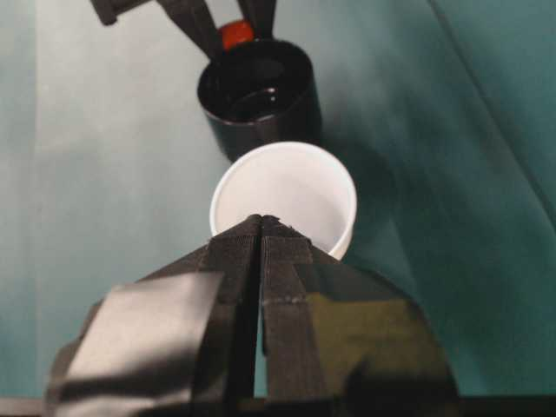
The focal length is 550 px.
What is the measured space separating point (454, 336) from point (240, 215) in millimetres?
138

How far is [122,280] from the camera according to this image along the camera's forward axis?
0.368 meters

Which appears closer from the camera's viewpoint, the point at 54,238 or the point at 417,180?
the point at 417,180

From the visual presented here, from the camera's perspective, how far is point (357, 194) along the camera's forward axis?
0.353m

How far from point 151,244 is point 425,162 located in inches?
7.56

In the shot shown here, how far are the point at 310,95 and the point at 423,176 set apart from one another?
0.303 ft

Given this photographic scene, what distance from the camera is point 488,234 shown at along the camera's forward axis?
31.9cm

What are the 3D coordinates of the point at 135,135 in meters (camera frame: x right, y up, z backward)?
(-0.121, 0.077, -0.426)

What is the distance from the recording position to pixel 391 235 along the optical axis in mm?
334

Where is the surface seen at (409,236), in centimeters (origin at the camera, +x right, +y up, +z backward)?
(7.3, -0.2, -33.1)

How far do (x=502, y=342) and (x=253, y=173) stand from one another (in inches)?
6.50

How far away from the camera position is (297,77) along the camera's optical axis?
1.117ft

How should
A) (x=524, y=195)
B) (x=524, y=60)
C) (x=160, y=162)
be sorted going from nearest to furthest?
(x=524, y=195) < (x=524, y=60) < (x=160, y=162)

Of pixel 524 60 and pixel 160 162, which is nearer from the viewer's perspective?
pixel 524 60

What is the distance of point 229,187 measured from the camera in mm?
303

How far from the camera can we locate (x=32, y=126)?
0.463 metres

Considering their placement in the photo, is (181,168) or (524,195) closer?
(524,195)

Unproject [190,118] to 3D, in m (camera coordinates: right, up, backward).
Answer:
(-0.076, 0.089, -0.420)

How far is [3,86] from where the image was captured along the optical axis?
1.634ft

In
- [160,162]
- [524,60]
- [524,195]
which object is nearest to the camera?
[524,195]

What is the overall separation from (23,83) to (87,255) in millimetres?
212

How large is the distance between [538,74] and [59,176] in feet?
1.181

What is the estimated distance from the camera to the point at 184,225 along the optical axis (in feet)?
1.234
